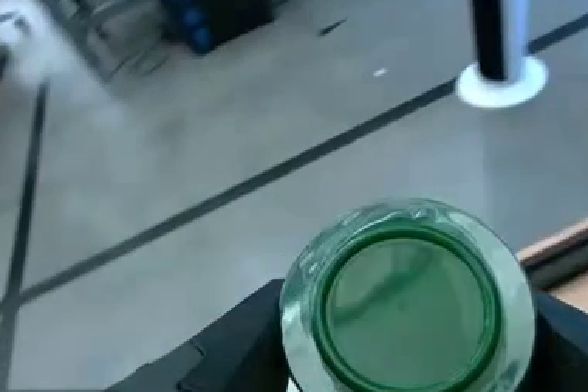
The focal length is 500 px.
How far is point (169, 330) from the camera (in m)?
1.499
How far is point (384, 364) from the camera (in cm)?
8.3
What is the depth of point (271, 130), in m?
2.003
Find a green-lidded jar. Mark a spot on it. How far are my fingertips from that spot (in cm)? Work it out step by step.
Where the fingertips would meet: pixel (385, 306), depth ≈ 11.0 cm
Green-lidded jar: pixel (404, 321), depth ≈ 8.6 cm
Forward = object depth − fingertip depth = 8.6 − 11.0 = -2.4 cm
Right of the fingertips ≈ 0.1 cm
Down from the fingertips ≈ -0.2 cm
Straight-line distance = √(forward² + right² + down²) = √((-2.4)² + 0.1² + (-0.2)²) = 2.4 cm
